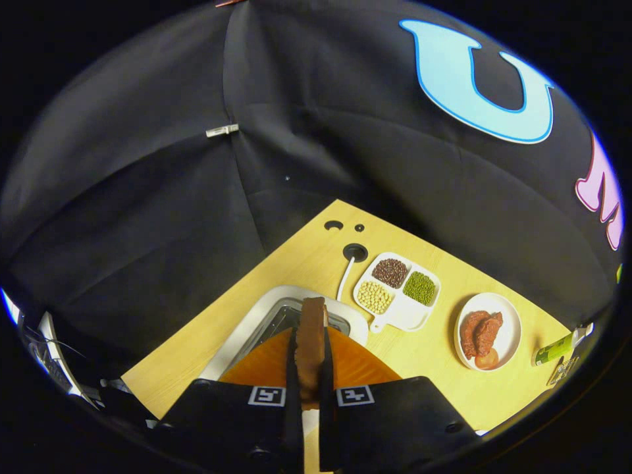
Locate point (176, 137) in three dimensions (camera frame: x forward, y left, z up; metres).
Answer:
(0.435, 0.374, 0.316)

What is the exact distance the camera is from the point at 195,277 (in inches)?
26.56

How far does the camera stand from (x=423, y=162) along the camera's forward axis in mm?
407

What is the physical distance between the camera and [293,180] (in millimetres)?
711

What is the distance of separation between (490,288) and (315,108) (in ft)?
2.178

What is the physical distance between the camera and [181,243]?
595 millimetres

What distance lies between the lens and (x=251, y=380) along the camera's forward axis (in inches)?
2.88

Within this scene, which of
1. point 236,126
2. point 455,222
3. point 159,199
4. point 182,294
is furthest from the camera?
point 182,294

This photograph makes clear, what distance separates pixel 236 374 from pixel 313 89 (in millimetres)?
602

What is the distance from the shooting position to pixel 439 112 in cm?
30.2

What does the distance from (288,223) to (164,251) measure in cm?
45.5

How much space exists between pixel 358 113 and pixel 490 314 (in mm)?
582

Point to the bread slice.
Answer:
(311, 342)

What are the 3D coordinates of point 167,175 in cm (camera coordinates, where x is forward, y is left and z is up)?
(47.2, 40.8, 20.1)

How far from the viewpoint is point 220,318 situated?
33.4 centimetres

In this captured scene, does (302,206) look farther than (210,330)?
Yes

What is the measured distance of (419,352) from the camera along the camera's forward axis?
0.950 feet

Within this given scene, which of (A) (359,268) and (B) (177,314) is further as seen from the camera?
(B) (177,314)

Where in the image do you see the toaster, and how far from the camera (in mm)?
(255, 322), 190 mm
